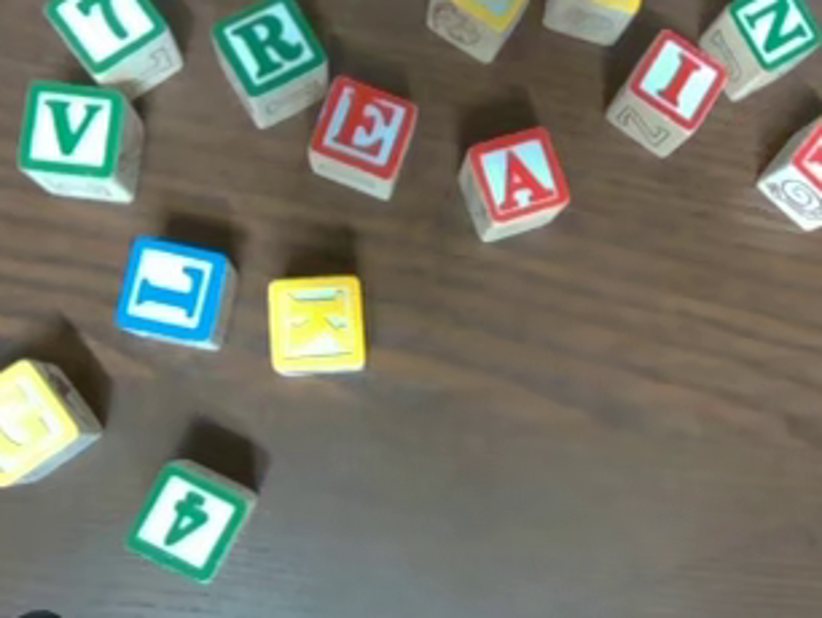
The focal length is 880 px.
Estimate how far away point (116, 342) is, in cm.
30.7
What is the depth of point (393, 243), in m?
0.33
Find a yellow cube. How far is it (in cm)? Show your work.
Location: (312, 302)
Edge pixels: (269, 326), (363, 326)
Size in the image = 363 − 269 = 94 px
True size ≈ 3.1 cm
Depth = focal length × true size ÷ size in the image = 880 × 3.1 ÷ 94 = 29.0 cm
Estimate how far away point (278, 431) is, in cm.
31.4
